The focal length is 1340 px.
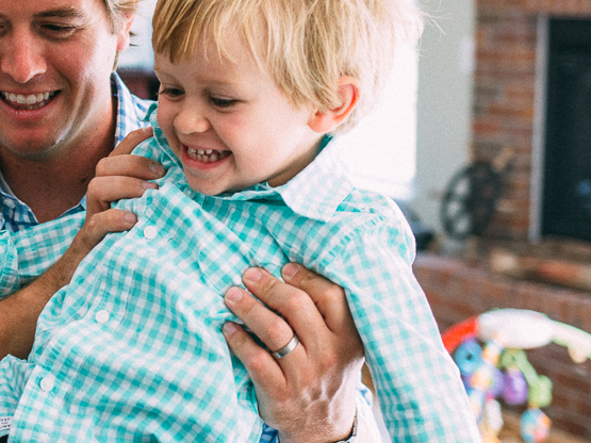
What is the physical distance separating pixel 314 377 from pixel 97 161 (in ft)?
1.67

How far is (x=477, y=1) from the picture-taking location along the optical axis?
5.18 metres

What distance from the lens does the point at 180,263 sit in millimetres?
1102

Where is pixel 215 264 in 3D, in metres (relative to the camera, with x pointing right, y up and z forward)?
(-0.07, -0.04, 1.11)

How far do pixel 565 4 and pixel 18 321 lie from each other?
12.7ft

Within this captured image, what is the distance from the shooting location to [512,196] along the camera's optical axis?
16.8ft

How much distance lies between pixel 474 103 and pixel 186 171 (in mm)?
4245

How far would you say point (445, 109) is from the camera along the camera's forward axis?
5499mm

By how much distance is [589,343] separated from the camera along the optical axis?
11.5 ft

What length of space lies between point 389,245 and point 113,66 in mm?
444

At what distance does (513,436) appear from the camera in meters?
4.41

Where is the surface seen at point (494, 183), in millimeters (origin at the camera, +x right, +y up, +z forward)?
(712, 139, 4994)

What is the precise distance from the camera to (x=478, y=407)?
12.5 feet

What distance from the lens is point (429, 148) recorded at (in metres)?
5.60

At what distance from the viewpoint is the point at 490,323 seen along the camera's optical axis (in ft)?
11.3

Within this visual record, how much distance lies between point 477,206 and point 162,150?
390 centimetres

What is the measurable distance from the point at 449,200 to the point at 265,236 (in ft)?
13.3

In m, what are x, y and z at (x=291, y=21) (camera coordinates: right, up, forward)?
(0.00, 0.16, 1.10)
